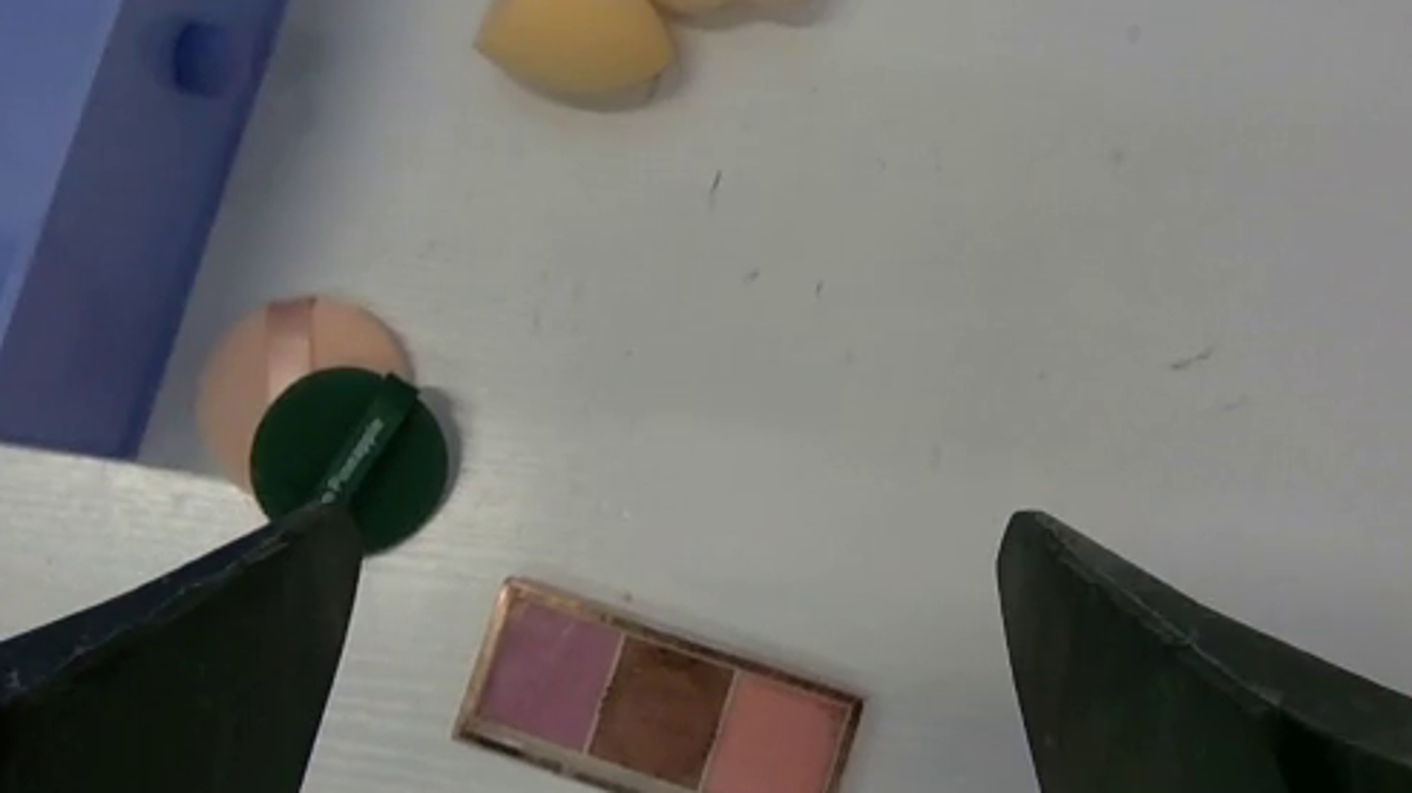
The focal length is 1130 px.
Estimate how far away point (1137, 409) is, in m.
0.33
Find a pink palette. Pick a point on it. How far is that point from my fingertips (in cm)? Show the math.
Where the fingertips would meet: at (671, 536), depth ≈ 14.9 cm
Pink palette: at (662, 711), depth ≈ 30.6 cm
Forward = object depth − fingertip depth = 30.6 − 14.9 = 15.7 cm
Right of the fingertips ≈ -0.9 cm
Down from the fingertips ≈ 6.8 cm
Distance = √(forward² + right² + down²) = √(15.7² + (-0.9)² + 6.8²) = 17.1 cm
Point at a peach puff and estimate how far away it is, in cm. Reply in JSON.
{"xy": [289, 366], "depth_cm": 31.6}
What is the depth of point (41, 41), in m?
0.34
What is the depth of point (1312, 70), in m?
0.34
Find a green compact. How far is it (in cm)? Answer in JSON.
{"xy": [349, 452], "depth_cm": 30.2}
